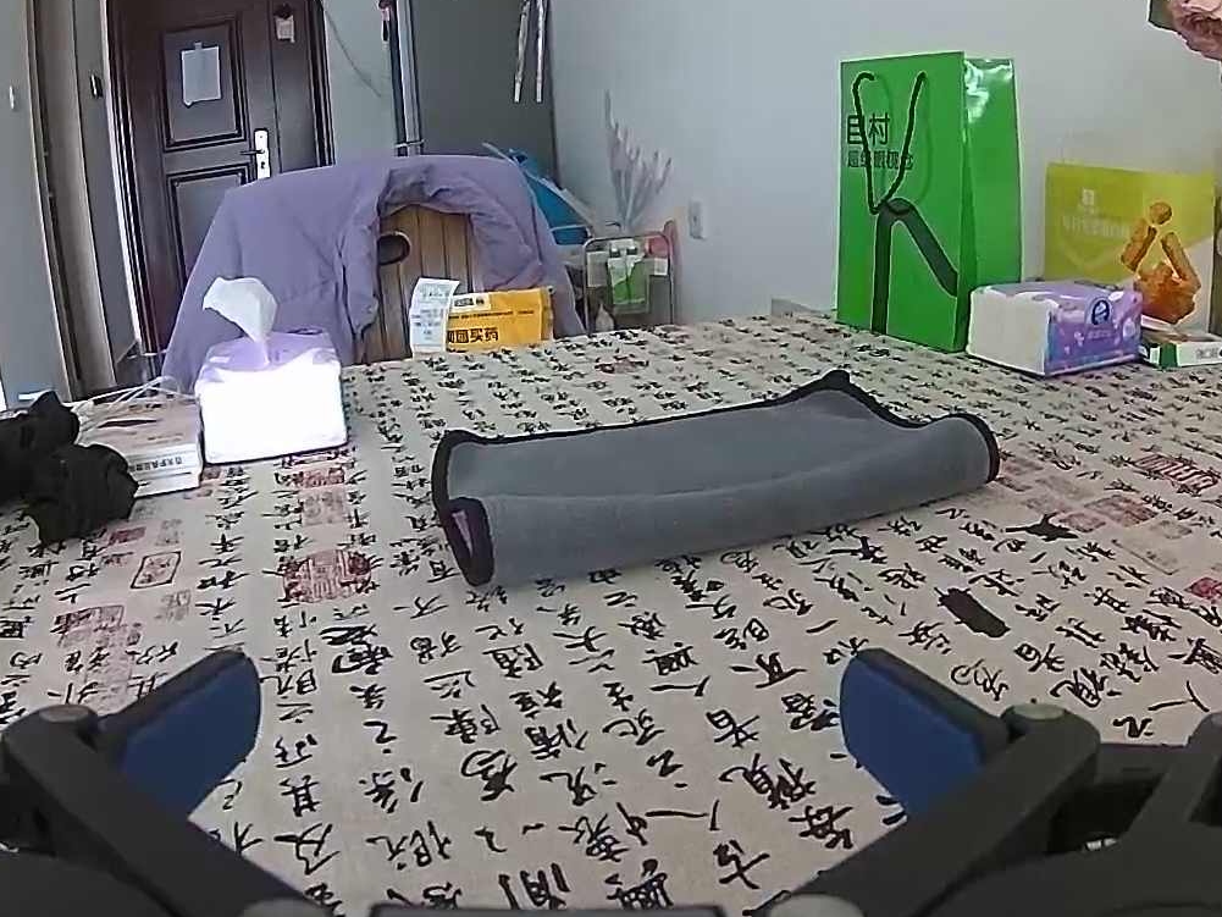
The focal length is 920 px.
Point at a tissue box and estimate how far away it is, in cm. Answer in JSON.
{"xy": [1048, 329], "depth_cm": 65.5}
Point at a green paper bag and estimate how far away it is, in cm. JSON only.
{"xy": [925, 125], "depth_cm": 75.3}
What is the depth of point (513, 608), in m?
0.398
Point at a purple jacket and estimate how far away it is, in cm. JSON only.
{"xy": [302, 235], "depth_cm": 119.5}
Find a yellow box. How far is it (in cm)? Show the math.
Position in the image: (479, 318)
Opposite edges: (447, 324), (550, 314)
Size in the image = sqrt((550 - 447)^2 + (324 - 314)^2) = 103 px
Actual size ≈ 12.5 cm
Distance from the camera = focal length * actual size / size in the image = 920 * 12.5 / 103 = 111.7 cm
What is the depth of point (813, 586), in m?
0.397
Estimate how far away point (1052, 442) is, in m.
0.541
